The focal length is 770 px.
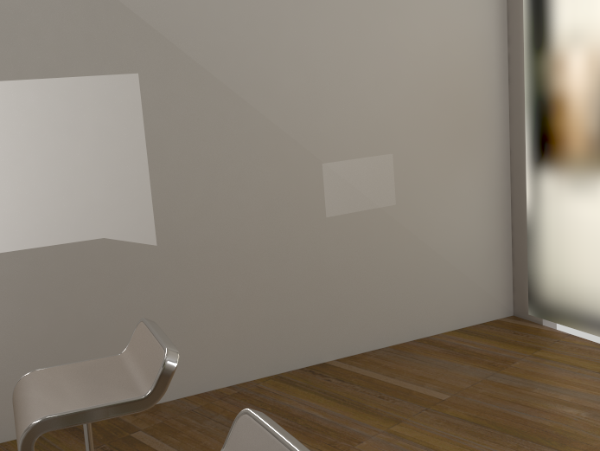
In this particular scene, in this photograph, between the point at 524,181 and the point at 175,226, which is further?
the point at 524,181

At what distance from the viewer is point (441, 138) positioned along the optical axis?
178 inches

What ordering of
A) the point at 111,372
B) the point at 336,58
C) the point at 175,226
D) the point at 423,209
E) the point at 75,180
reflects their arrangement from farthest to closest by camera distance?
1. the point at 423,209
2. the point at 336,58
3. the point at 175,226
4. the point at 75,180
5. the point at 111,372

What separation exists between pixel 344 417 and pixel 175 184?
1387 mm

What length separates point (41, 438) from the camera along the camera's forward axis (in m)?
3.59

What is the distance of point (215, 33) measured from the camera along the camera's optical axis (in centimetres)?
379

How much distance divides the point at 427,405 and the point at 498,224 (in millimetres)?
1558

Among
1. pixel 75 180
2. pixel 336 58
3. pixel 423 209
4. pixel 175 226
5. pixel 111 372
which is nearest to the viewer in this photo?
pixel 111 372

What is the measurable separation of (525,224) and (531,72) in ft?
3.06

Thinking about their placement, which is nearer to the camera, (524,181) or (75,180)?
(75,180)

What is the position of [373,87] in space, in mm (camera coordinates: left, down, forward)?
(-407, -767, 4260)

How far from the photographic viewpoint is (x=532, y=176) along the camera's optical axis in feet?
15.2

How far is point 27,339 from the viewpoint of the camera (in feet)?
11.7

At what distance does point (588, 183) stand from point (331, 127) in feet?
4.79

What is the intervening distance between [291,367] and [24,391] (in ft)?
7.22

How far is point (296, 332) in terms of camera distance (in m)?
4.23

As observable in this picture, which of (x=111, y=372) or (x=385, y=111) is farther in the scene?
(x=385, y=111)

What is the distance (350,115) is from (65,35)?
1.57m

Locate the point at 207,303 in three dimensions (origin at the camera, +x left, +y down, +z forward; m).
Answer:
(0.48, 0.40, 3.96)

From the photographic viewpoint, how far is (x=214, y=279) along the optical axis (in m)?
3.96

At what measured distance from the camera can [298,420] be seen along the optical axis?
362cm

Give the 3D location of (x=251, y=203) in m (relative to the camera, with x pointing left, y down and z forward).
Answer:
(0.26, -0.11, 4.00)

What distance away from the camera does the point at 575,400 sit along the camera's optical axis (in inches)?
144
